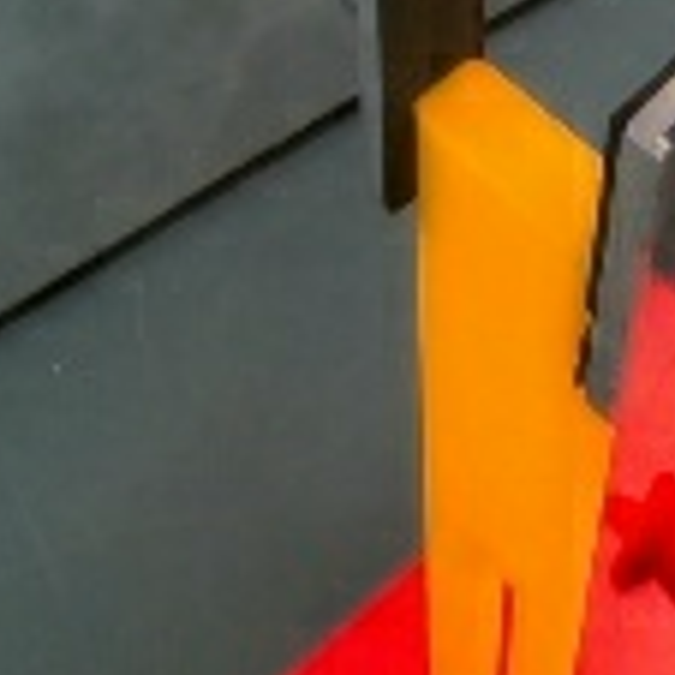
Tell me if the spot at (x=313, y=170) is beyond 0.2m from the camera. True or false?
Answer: true
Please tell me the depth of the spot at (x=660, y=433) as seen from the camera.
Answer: Approximately 29.3cm.
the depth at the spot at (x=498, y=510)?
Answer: Roughly 18.0cm.
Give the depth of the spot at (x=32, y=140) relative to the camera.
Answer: About 41.2cm.
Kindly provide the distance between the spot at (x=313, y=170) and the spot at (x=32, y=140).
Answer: My estimate is 12.0cm.
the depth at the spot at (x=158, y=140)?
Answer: It's about 43.0cm away.
